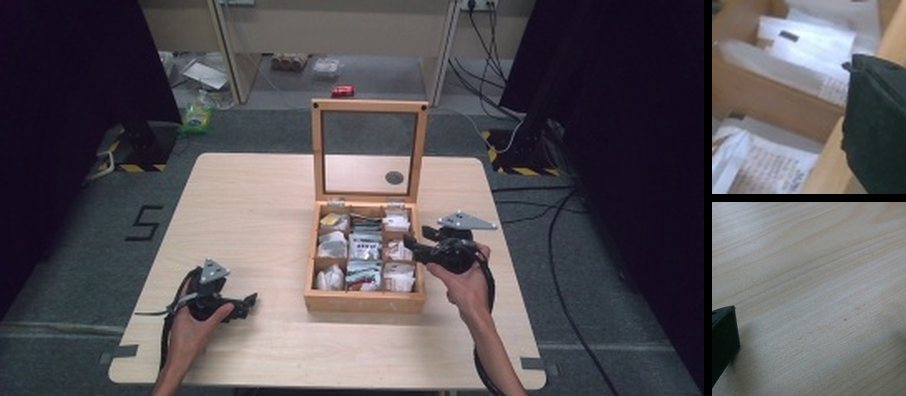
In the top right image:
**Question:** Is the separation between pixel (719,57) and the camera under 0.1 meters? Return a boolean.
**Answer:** false

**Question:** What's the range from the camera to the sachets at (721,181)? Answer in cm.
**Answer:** 15.2 centimeters

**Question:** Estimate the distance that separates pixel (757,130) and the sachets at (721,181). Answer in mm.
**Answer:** 40 millimeters

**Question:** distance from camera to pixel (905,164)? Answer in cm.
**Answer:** 8.1 centimeters

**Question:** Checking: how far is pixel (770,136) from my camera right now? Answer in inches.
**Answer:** 7.3 inches

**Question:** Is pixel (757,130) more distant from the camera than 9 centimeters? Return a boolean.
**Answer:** true

